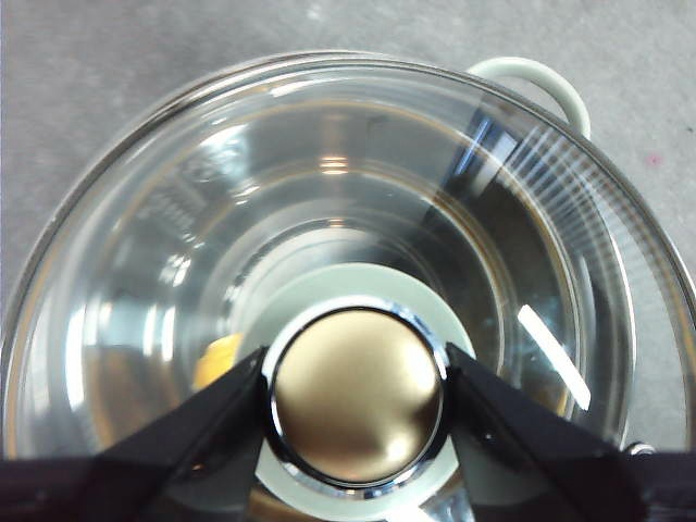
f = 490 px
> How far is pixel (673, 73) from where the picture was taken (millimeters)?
365 mm.
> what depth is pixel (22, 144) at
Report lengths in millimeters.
351 mm.
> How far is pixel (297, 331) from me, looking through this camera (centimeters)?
10.8 cm.
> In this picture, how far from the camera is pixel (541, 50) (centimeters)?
36.8 cm.
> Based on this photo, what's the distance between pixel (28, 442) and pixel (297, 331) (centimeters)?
9.6 cm.
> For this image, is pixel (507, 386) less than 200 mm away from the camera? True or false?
True.
